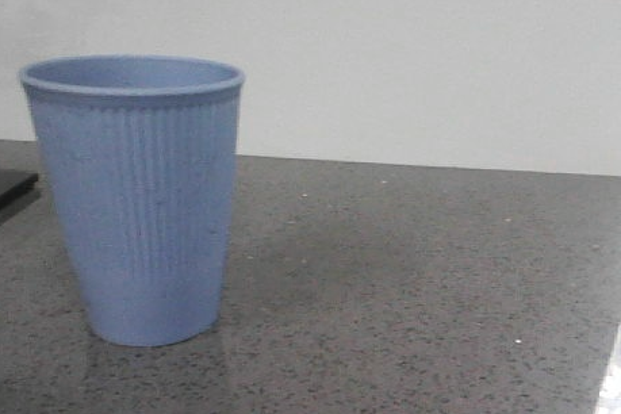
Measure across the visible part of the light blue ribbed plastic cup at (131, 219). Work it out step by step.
Actual size ≈ 12.2 cm
Edge pixels: (131, 56), (131, 344)
Size in pixels = 344 - 56 = 288 px
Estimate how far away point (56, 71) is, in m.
0.264
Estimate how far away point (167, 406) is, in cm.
24.5
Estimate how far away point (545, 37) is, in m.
0.505
